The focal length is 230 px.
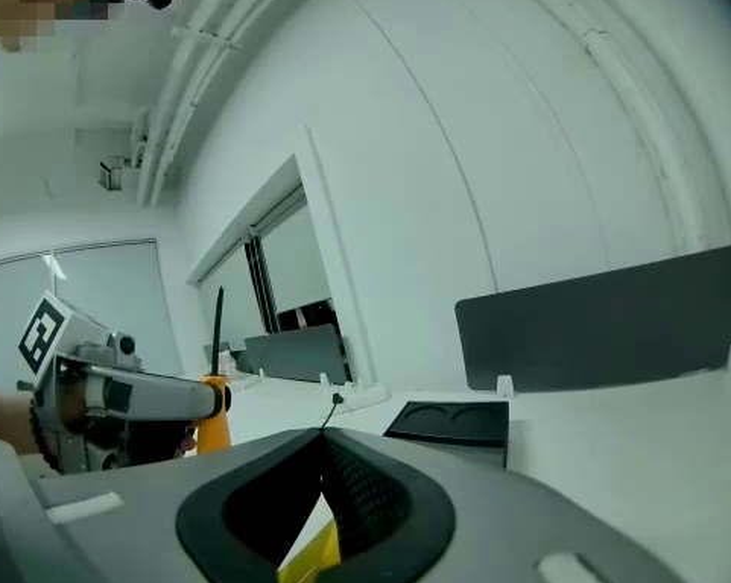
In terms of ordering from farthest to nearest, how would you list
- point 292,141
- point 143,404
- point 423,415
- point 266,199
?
point 266,199, point 292,141, point 423,415, point 143,404

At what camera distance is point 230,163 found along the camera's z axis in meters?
1.289

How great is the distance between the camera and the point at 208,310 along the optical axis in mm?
2072

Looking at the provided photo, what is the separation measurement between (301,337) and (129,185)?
2.941 m

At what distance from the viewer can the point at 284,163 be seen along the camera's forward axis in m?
0.975

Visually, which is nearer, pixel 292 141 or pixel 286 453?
pixel 286 453

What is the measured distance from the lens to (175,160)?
78.41 inches

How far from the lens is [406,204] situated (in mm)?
722

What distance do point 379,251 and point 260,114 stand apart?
112.0 centimetres

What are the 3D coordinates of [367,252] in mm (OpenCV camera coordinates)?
(7, -138, 819)

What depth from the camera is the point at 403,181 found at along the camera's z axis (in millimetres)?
717

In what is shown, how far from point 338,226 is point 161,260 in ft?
7.838

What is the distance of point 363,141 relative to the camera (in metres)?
0.771

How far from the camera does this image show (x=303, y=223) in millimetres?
1229

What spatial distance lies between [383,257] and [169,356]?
246.5cm

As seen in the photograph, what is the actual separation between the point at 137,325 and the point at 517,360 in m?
2.916

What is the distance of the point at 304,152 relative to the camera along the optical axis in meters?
0.899

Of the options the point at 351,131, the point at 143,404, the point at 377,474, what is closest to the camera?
the point at 377,474

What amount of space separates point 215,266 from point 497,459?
230.7 cm

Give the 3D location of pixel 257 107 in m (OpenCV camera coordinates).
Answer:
(-0.578, -1.118, 1.081)

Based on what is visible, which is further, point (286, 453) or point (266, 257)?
point (266, 257)

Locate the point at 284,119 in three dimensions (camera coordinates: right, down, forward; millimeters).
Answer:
(-360, -873, 969)

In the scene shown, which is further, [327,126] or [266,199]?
[266,199]
